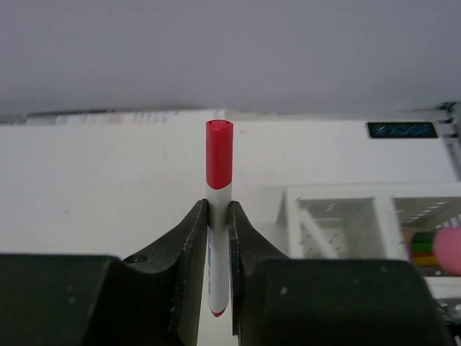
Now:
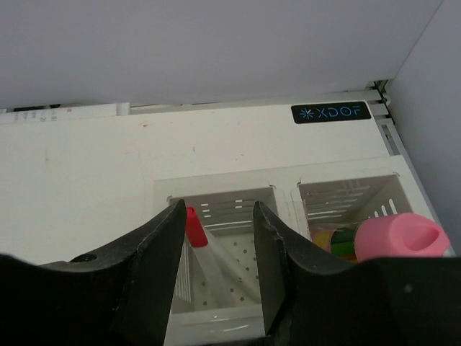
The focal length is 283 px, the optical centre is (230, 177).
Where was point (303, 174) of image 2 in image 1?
[396, 189]
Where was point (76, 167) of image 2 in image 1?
[188, 163]
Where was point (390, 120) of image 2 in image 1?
[456, 139]
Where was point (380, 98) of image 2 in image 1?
[448, 118]
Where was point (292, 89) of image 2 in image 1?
[366, 106]
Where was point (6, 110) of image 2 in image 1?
[126, 111]
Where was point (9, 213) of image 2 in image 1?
[140, 195]
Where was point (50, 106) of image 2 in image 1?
[161, 109]
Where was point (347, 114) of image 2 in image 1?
[416, 133]
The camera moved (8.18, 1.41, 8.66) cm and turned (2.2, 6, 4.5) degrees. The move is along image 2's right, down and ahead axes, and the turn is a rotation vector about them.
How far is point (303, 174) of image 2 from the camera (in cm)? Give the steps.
Same point in image 1: (396, 189)
Lens distortion: small
With the camera's turn undone = (396, 189) rotated by (-2.2, -6, -4.5) degrees = (359, 188)
Disparity in x = 359 - 303 = 56 px
Pixels from centre = 359 - 230 = 129 px
Depth = (focal length * move right - pixels from centre * move ahead) / disparity = (283 * 8.18 - 129 * 8.66) / 56 = (2314.94 - 1117.14) / 56 = 1197.8 / 56 = 21.4 cm
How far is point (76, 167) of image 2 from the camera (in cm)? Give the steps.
Same point in image 1: (188, 163)
Lens distortion: small
With the camera's turn undone = (188, 163) rotated by (-2.2, -6, -4.5) degrees = (157, 178)
Disparity in x = 157 - 76 = 81 px
Pixels from centre = 157 - 230 = -73 px
Depth = (focal length * move right - pixels from centre * move ahead) / disparity = (283 * 8.18 - (-73) * 8.66) / 81 = (2314.94 - (-632.18)) / 81 = 2947.12 / 81 = 36.4 cm
